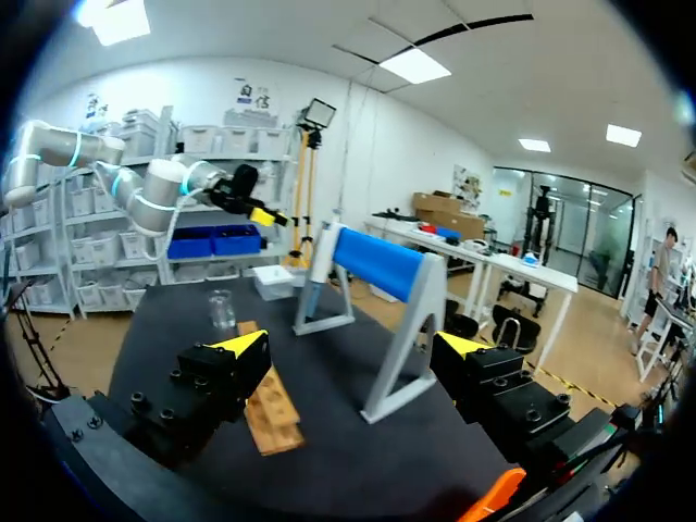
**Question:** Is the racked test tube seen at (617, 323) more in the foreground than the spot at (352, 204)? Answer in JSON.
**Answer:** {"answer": null}

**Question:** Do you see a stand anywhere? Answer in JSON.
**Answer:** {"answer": true}

